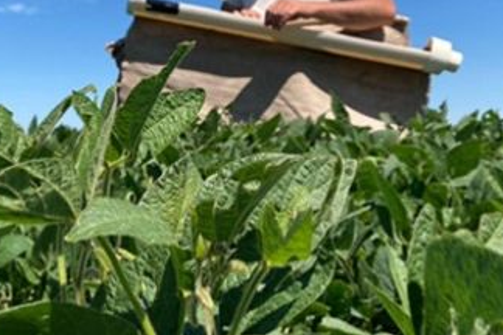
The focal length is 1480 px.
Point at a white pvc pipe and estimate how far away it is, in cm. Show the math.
Pixel: (295, 34)
Endpoints: (128, 3), (460, 62)
Apparent span = √((460 − 128)² + (62 − 3)²) = 337 px
True span ≈ 94.6 cm
Distance from the camera = focal length × true span / apparent span = 1480 × 94.6 / 337 = 415.5 cm
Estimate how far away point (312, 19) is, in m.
4.220
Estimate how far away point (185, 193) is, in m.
1.825
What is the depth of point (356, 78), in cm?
418.9
